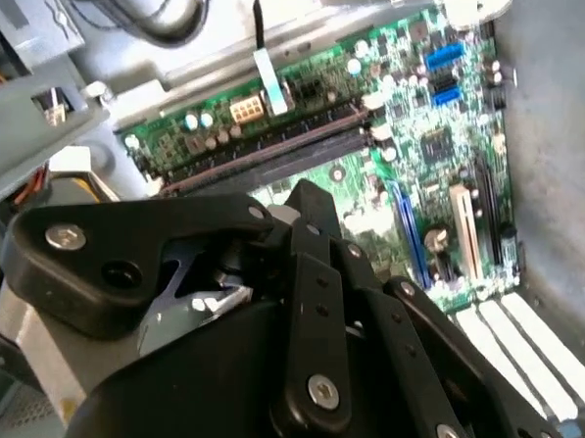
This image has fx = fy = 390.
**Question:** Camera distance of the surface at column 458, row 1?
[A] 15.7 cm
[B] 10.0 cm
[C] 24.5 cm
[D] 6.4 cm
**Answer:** [B] 10.0 cm

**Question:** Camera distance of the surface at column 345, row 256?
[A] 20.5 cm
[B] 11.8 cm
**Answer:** [B] 11.8 cm

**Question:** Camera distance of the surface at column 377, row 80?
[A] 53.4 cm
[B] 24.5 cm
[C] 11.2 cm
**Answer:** [B] 24.5 cm

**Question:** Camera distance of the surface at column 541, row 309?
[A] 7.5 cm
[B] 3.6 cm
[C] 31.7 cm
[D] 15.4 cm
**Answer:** [C] 31.7 cm

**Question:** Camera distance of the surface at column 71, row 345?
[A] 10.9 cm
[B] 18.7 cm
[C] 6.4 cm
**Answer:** [C] 6.4 cm

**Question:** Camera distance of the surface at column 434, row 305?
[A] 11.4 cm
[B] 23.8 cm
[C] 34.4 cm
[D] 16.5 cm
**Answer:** [A] 11.4 cm

